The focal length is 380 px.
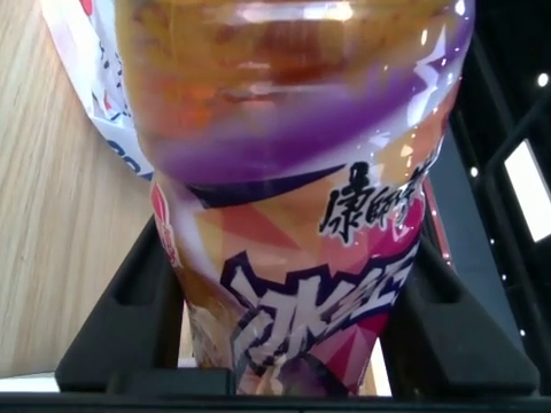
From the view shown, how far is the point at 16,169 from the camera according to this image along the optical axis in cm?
16.1

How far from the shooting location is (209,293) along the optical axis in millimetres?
76

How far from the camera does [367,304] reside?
7.9 cm

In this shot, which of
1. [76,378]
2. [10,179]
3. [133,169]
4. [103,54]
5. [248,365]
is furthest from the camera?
[133,169]

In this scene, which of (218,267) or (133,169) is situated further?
(133,169)

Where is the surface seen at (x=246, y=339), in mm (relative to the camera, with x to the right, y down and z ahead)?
(-6, 28, 79)

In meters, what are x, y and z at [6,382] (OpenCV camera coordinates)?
(-0.094, 0.062, 0.124)

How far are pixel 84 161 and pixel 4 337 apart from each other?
4.20 inches

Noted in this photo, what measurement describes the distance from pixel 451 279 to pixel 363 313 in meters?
0.022

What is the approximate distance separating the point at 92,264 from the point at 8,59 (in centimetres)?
11.3

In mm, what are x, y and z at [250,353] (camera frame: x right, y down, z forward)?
(-5, 32, 82)

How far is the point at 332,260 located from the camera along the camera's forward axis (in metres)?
0.068

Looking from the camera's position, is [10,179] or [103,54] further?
[103,54]

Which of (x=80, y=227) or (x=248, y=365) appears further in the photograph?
(x=80, y=227)

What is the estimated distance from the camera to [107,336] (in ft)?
0.230

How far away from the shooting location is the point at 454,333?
7.3 cm

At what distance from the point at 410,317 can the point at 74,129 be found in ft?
0.669

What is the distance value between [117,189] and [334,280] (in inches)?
8.44

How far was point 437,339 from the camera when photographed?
72mm

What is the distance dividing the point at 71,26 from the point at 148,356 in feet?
0.605

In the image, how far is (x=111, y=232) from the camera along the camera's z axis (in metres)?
0.235

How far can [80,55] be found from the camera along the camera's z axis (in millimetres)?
190

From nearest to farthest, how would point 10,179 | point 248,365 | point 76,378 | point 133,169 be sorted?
point 76,378
point 248,365
point 10,179
point 133,169
